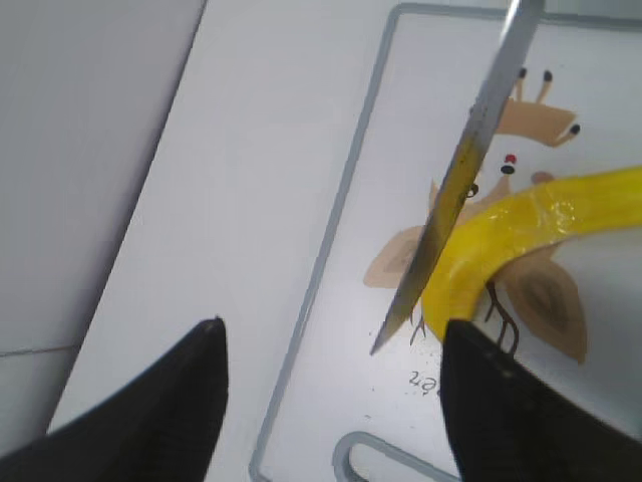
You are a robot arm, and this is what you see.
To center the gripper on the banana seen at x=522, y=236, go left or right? Right.
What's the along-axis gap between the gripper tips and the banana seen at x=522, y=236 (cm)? 15.9 centimetres.
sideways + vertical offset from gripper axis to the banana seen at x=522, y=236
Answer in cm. 10.9 centimetres right, 3.0 centimetres down.
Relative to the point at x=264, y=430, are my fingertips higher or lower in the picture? Higher.
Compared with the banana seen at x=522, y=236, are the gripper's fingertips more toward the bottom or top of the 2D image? Bottom.
